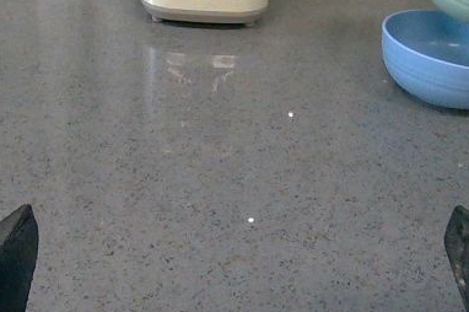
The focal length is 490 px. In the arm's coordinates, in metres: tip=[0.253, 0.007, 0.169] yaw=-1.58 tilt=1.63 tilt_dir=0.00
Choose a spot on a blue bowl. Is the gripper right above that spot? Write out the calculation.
Blue bowl: pixel (468, 79)
Going straight down, the gripper lands: below the picture
Offset right in the picture ≈ 0.218 m
Offset up in the picture ≈ 0.286 m
Picture right, in the arm's axes = (cos(yaw), sin(yaw)) = (cos(-1.58), sin(-1.58)) = (-0.009, -1.000)
Picture up, in the arm's axes = (-sin(yaw), cos(yaw)) = (1.000, -0.009)
Move = offset right × picture right + offset up × picture up = 0.218 × (-0.009, -1.000) + 0.286 × (1.000, -0.009) = (0.284, -0.221) m
Target = tip + move = (0.253, 0.007) + (0.284, -0.221) = (0.537, -0.214) m
Distance to move = √(0.284² + (-0.221)²) = 0.360 m
Lined up (within 0.02 m)? 0.360 ≥ 0.02, so no
